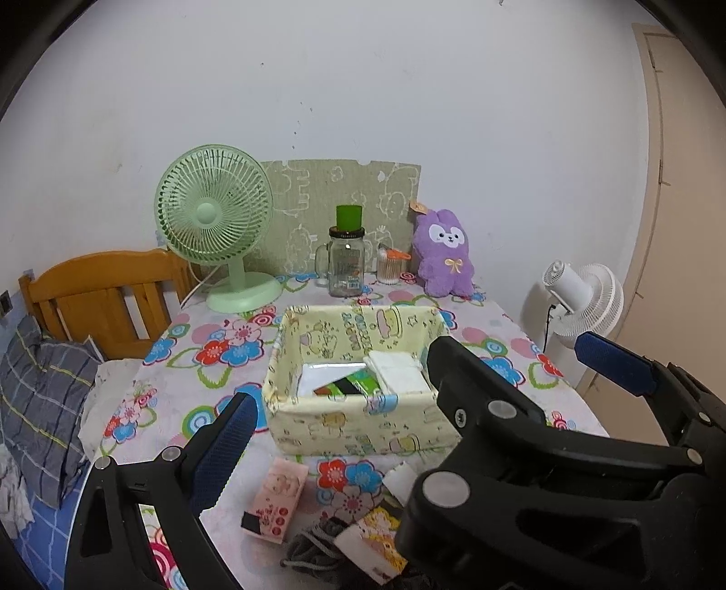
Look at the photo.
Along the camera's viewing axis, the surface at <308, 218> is 628 mm out.
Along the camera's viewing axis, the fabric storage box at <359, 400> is 219 mm out.
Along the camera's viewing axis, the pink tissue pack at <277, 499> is 211 mm out.
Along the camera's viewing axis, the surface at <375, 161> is 579 mm out.
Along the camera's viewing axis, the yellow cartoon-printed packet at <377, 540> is 149 mm out.
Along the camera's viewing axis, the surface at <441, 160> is 594 mm out.
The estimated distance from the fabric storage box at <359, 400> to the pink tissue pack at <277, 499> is 130 mm.
